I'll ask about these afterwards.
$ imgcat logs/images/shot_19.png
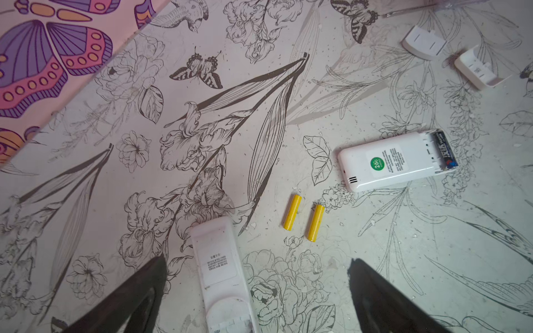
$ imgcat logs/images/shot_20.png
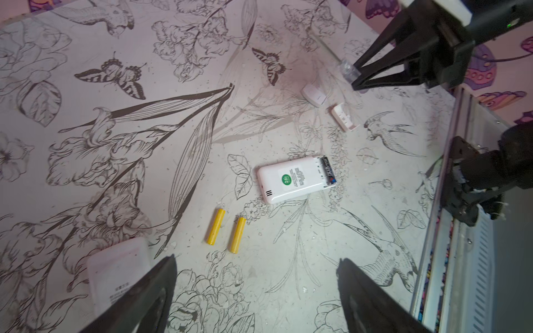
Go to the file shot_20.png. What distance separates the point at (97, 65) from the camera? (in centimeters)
~28.6 centimetres.
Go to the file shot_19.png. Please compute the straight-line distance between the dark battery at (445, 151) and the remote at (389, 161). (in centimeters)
~6.7 centimetres.
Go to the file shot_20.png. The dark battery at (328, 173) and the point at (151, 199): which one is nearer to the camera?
The point at (151, 199).
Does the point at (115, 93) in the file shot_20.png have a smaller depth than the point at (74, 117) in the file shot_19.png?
Yes.
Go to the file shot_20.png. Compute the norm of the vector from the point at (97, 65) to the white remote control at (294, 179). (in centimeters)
~34.2 centimetres.
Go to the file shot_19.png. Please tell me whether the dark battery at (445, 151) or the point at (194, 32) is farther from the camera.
The point at (194, 32).
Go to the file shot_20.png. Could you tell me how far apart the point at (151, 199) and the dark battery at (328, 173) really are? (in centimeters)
~26.4 centimetres.
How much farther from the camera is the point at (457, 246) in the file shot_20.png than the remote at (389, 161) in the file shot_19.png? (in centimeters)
11.2 centimetres.
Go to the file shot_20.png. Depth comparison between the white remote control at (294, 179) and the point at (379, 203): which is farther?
The point at (379, 203).
